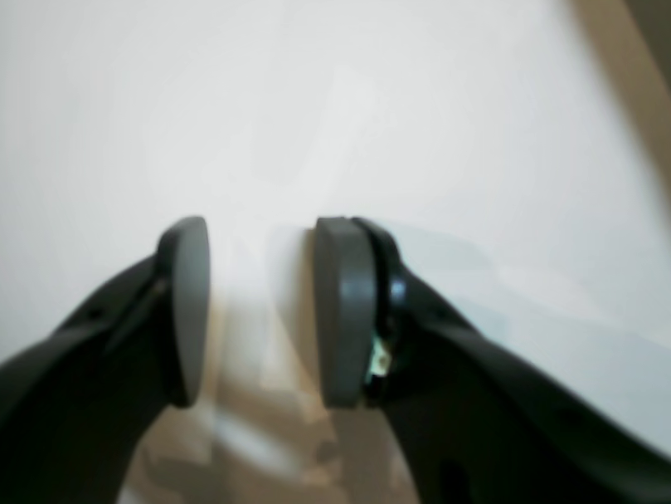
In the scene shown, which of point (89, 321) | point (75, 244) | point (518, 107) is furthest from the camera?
point (75, 244)

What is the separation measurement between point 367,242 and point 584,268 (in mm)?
53

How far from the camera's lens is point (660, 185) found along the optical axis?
0.339 ft

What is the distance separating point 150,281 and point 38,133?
10.6cm

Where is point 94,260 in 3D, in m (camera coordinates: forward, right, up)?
(0.156, -0.089, -0.003)

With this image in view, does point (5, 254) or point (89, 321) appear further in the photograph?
point (5, 254)

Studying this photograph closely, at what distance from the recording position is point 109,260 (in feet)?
0.503

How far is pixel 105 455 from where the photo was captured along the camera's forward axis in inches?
2.93

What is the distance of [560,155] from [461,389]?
0.062 metres

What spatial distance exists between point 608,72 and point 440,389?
75 mm

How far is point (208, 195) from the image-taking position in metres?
0.136

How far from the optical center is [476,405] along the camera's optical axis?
0.236 ft

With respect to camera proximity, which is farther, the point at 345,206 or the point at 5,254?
the point at 5,254

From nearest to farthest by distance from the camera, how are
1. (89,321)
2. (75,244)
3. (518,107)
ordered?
1. (89,321)
2. (518,107)
3. (75,244)

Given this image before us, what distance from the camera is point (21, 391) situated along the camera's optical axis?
0.188 feet

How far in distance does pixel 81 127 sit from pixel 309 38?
85mm

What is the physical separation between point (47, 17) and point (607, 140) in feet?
0.542

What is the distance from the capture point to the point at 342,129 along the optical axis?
4.77 inches

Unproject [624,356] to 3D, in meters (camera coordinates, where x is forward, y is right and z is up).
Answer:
(0.112, 0.065, -0.024)

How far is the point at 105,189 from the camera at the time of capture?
14.8 centimetres

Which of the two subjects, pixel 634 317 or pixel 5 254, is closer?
pixel 634 317

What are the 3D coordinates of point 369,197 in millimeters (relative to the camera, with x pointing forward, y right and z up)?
(122, 8, 14)

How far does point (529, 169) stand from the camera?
11.1cm
